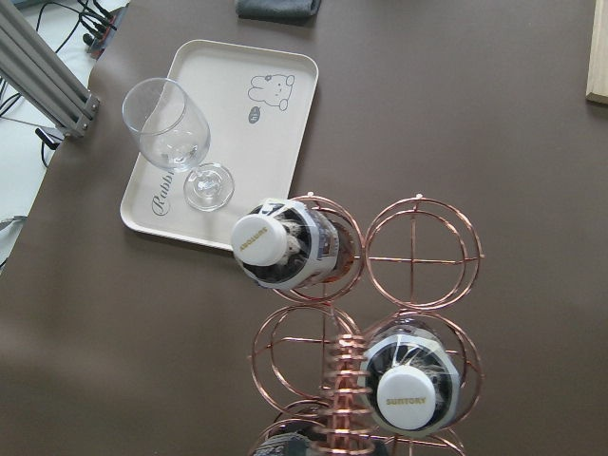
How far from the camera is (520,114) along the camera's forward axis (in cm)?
60.9

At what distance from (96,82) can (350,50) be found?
1.266 ft

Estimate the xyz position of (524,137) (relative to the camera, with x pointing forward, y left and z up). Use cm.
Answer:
(59.8, -29.9, 12.7)

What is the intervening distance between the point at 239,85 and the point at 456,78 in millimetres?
313

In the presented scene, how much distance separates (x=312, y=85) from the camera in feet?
2.10

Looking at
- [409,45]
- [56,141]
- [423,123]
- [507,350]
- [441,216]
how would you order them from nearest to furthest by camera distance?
[507,350], [441,216], [423,123], [409,45], [56,141]

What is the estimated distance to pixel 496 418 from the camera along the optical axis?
0.50 m

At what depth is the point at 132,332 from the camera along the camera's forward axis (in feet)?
1.82

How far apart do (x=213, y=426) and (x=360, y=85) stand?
493mm

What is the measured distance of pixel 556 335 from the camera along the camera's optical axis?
1.710 feet

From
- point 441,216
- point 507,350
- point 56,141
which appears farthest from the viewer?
point 56,141

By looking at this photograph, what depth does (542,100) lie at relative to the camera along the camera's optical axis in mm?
613

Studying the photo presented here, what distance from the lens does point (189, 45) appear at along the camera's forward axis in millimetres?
670

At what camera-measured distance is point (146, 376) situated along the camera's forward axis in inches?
21.19

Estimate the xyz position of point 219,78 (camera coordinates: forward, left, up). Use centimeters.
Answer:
(65.7, 12.5, 22.6)

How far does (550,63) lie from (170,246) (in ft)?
1.94

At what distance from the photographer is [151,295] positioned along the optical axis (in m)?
0.57

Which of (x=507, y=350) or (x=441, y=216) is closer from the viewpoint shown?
(x=507, y=350)

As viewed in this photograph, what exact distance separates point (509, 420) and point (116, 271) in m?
0.51

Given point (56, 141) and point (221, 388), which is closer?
point (221, 388)

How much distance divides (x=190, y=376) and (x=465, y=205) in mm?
407

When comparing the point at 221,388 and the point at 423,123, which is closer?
the point at 221,388

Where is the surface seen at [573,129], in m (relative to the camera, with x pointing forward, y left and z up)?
(0.597, -0.364, 0.137)
